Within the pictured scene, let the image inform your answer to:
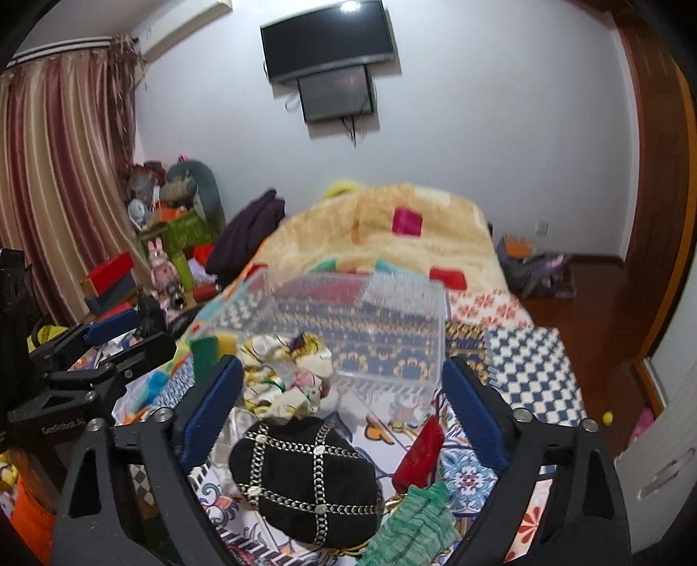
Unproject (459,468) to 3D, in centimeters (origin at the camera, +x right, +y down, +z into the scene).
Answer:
(10.8, 16.4, 18.7)

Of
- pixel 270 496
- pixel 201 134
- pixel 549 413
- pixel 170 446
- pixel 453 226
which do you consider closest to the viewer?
pixel 170 446

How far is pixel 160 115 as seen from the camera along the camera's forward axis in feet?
4.744

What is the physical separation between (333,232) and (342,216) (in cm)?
5.9

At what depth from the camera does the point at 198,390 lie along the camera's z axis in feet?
0.257

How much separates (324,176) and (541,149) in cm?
138.6

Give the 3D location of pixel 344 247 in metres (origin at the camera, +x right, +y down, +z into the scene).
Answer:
(0.011, -0.118, 0.754)

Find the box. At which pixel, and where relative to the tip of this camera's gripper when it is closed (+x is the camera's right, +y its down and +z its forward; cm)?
(349, 322), offset (1.1, 1.3, 25.8)

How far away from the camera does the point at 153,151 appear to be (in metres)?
1.627

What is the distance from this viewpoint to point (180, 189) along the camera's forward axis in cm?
156.1

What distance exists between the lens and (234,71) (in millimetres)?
1228

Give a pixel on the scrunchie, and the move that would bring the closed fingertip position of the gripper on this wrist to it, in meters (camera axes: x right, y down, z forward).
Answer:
(283, 375), offset (-0.051, 0.040, 0.097)

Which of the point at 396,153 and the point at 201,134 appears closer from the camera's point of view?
the point at 396,153

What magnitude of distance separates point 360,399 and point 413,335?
14.6 cm

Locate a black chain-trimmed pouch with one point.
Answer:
(305, 475)

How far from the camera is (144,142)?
158.7 centimetres

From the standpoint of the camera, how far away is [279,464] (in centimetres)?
16.6

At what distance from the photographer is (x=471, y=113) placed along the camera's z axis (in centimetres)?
114.2

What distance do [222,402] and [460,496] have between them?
0.708 ft

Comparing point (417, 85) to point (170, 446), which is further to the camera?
point (417, 85)
